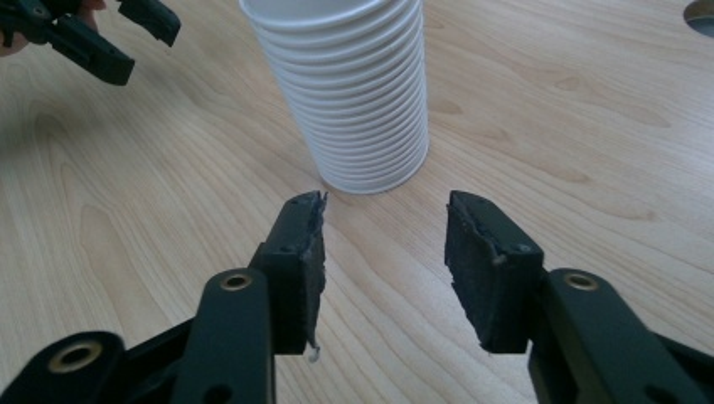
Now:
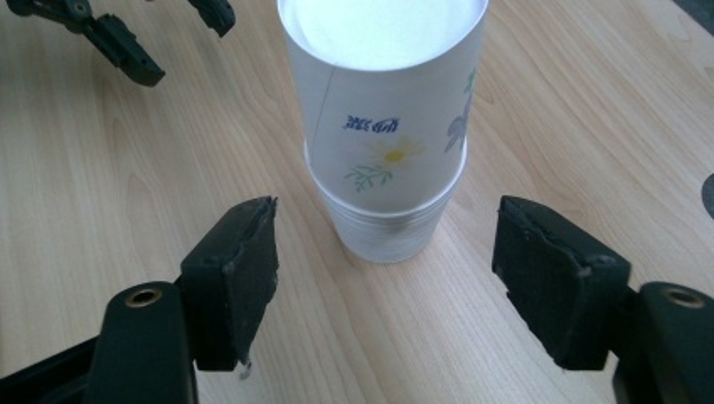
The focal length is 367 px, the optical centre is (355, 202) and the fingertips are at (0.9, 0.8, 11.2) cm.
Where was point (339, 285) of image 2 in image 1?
[341, 229]
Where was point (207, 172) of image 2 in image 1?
[168, 175]
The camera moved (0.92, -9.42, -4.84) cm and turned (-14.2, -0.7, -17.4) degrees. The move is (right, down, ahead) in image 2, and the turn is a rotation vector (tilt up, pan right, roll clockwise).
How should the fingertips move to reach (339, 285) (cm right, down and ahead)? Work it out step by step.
Same point in image 1: (341, 229)
Lens distortion: small
Without the rotation = (341, 229) rotated by (14.2, 0.7, 17.4) degrees = (352, 134)
Shift in y = 134 − 285 = -151 px
Pixels from centre = 134 − 202 = -68 px
Depth = (focal length × move down − pixels from centre × move ahead) ÷ shift = (367 × (-9.42) − (-68) × (-4.84)) ÷ (-151) = (-3457.14 − 329.12) ÷ (-151) = -3786.26 ÷ (-151) = 25.1 cm
Right of the camera = (x − centre x) × depth ÷ focal length = (339 − 355) × 25.1 ÷ 367 = -1.1 cm
Down from the camera = (y − centre y) × depth ÷ focal length = (285 − 202) × 25.1 ÷ 367 = 5.7 cm
Offset = (right, down, depth) − fingertips = (-1.1, 5.7, 25.1) − (0.9, 0.8, 11.2) = (-2.0, 4.9, 13.9) cm
Is that point where the fingertips would close? no
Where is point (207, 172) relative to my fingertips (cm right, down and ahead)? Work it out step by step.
Same point in image 1: (168, 175)
Lens distortion: small
Without the rotation = (168, 175) rotated by (14.2, 0.7, 17.4) degrees = (193, 22)
Shift in y = 22 − 172 = -150 px
Pixels from centre = 22 − 202 = -180 px
Depth = (focal length × move down − pixels from centre × move ahead) ÷ shift = (367 × (-9.42) − (-180) × (-4.84)) ÷ (-150) = (-3457.14 − 871.2) ÷ (-150) = -4328.34 ÷ (-150) = 28.9 cm
Right of the camera = (x − centre x) × depth ÷ focal length = (207 − 355) × 28.9 ÷ 367 = -11.7 cm
Down from the camera = (y − centre y) × depth ÷ focal length = (172 − 202) × 28.9 ÷ 367 = -2.4 cm
Offset = (right, down, depth) − fingertips = (-11.7, -2.4, 28.9) − (0.9, 0.8, 11.2) = (-12.6, -3.2, 17.7) cm
Is that point where the fingertips would close? no
